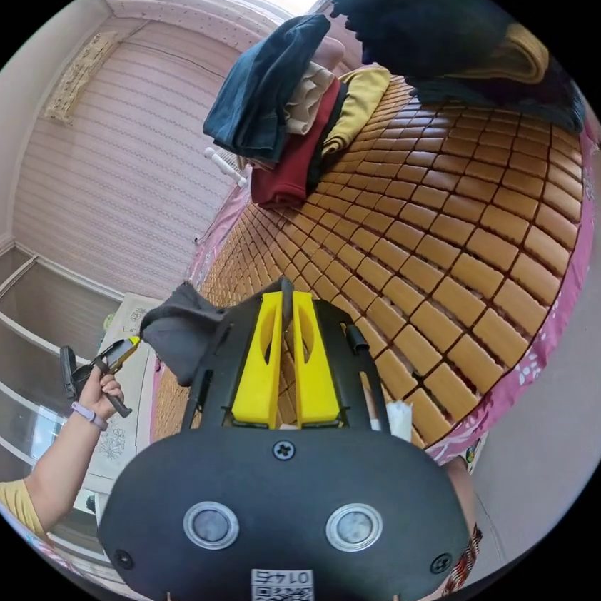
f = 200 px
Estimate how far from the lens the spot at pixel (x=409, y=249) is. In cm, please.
18 cm
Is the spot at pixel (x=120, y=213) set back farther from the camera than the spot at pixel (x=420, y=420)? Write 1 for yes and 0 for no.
1
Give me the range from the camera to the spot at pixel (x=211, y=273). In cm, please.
85 cm
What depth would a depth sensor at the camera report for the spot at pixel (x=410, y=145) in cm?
20 cm
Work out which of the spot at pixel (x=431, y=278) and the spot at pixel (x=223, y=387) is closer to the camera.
the spot at pixel (x=223, y=387)
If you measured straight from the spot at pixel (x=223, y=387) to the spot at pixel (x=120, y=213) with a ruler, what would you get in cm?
243 cm
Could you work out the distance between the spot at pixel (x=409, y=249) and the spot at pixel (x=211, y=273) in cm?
85 cm
